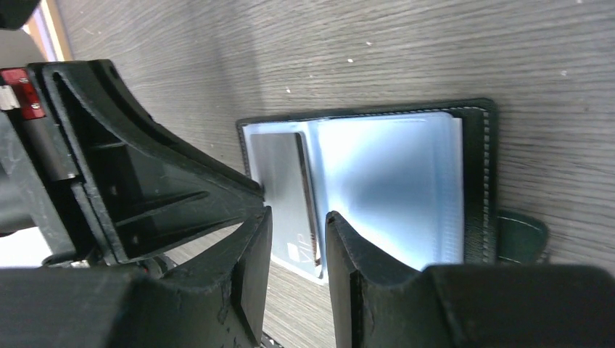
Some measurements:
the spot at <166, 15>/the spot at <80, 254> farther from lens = The spot at <166, 15>.
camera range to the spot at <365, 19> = 5.2 inches.
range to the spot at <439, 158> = 4.8 inches.
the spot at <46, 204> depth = 5.3 inches.
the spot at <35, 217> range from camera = 5.4 inches.
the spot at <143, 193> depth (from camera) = 6.4 inches.
